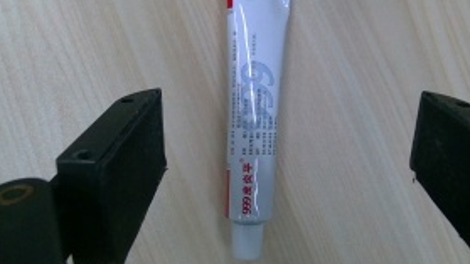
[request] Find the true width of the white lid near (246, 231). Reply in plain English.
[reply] The real-world width of the white lid near (246, 231) is close to 1.3 cm.
